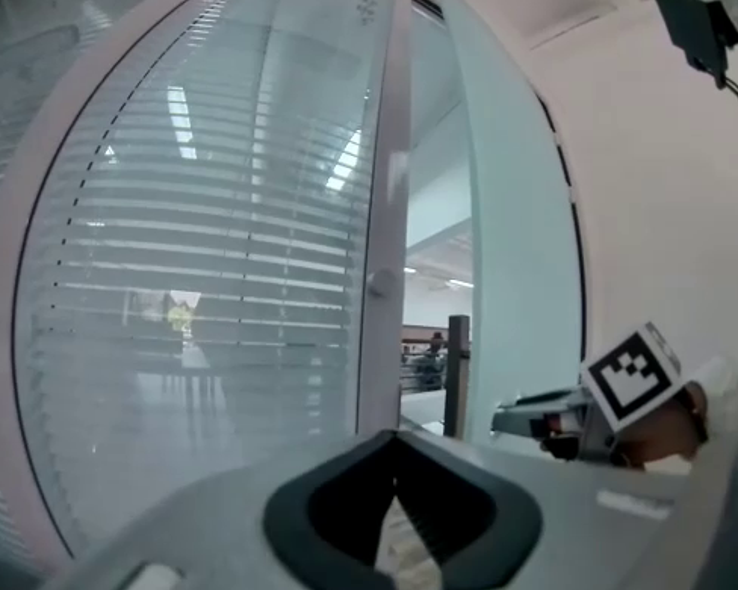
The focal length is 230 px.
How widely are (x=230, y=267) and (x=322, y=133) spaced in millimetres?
191

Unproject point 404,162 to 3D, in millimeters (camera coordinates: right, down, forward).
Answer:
(46, -181, 289)

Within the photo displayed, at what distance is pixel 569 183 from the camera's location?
0.71 metres

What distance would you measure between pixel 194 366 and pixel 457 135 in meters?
2.65

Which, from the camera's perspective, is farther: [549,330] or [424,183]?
[424,183]

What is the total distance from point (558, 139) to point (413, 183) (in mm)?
2009

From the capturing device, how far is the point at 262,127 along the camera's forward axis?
0.22 meters

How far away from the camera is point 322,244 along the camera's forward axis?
239mm

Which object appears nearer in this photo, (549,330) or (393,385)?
(393,385)

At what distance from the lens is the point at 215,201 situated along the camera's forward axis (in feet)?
0.65

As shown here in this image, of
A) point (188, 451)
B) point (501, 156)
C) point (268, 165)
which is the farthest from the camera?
point (501, 156)

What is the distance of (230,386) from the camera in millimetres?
187

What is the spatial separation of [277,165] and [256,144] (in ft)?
0.12

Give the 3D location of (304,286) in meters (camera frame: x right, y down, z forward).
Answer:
(-0.065, -0.009, 0.227)

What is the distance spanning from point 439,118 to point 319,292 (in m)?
2.92

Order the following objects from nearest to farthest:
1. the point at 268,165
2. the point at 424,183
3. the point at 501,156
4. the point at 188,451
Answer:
the point at 188,451
the point at 268,165
the point at 501,156
the point at 424,183

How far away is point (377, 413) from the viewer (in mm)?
235

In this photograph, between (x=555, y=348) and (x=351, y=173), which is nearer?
(x=351, y=173)

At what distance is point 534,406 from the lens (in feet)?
0.59

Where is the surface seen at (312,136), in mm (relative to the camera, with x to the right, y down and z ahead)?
(-69, -189, 245)

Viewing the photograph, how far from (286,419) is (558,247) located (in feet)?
2.69

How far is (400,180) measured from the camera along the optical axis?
0.28 metres

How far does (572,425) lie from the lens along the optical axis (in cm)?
13.5
